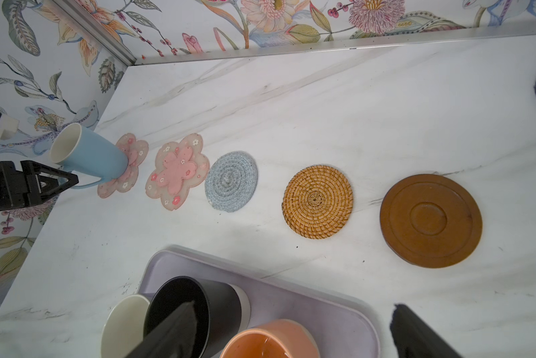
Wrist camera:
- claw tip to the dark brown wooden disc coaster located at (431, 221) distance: 249 millimeters
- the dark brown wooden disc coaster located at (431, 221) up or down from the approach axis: down
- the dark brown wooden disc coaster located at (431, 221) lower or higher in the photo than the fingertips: higher
